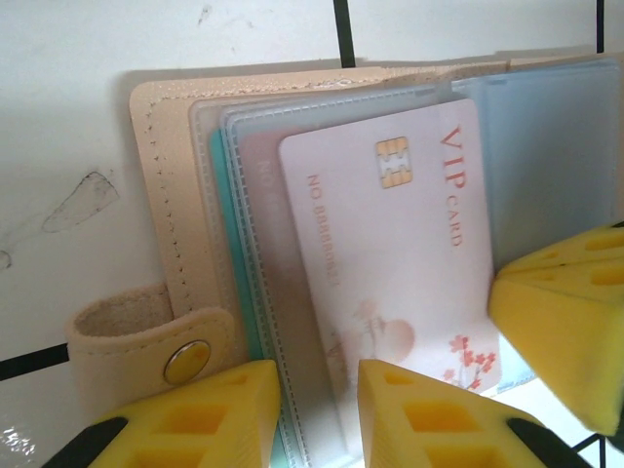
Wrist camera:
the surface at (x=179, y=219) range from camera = 0.082 m
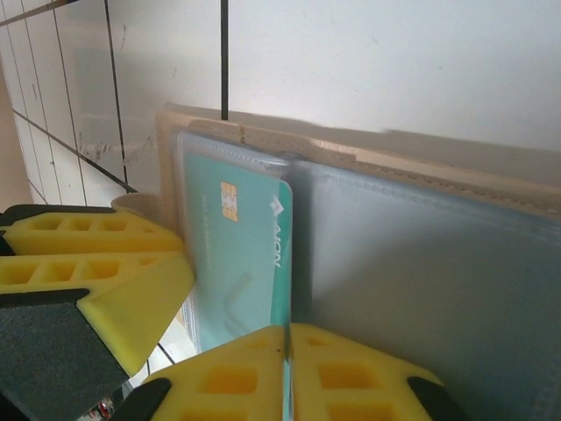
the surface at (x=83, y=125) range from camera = 0.237 m
